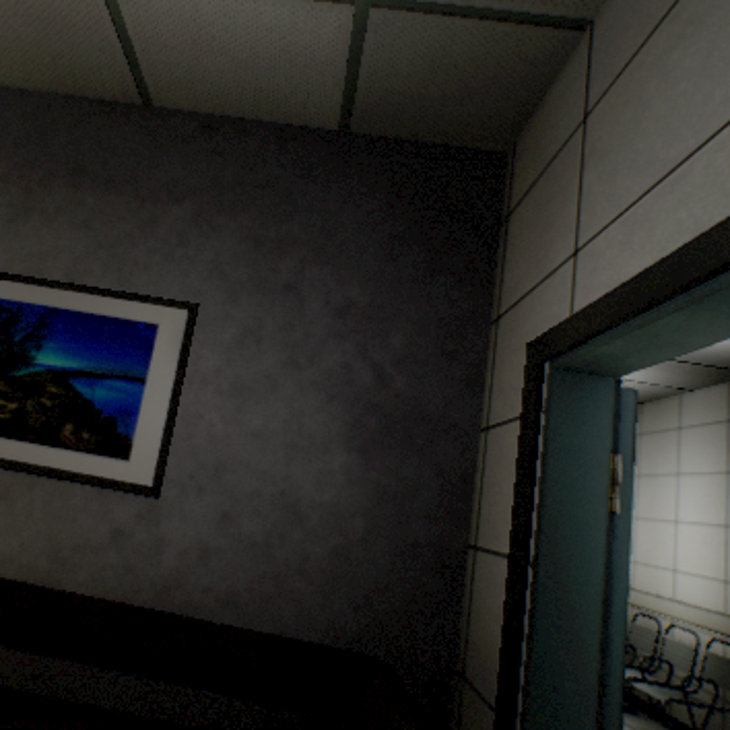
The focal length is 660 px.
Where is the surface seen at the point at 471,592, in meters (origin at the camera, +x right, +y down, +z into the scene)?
(0.39, 0.90, 2.81)

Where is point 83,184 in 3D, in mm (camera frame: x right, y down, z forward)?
(-1406, -900, 3049)

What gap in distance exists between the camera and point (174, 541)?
2801 millimetres

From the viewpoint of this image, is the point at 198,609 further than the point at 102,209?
No

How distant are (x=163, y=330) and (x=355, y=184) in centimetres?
117

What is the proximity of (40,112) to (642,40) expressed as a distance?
8.85 ft

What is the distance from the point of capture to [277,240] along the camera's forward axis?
311cm

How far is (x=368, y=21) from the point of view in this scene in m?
2.49

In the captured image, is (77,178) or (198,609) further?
(77,178)

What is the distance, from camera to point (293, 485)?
9.54 ft

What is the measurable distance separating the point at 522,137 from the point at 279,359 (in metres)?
1.49

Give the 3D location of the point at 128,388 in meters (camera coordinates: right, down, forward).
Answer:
(-1.09, 0.11, 2.89)

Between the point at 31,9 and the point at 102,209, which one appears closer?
the point at 31,9

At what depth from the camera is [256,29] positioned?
101 inches

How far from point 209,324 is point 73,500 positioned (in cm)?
99

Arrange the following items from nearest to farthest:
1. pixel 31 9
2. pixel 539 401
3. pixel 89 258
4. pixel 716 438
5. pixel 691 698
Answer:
pixel 539 401, pixel 31 9, pixel 89 258, pixel 691 698, pixel 716 438

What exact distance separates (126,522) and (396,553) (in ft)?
3.84

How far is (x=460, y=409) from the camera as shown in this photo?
10.0ft

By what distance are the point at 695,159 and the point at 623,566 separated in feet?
4.17

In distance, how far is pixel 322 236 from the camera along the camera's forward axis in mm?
3141

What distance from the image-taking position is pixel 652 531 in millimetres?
8016

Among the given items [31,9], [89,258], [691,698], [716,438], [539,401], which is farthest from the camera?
[716,438]

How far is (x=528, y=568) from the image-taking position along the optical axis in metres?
2.24
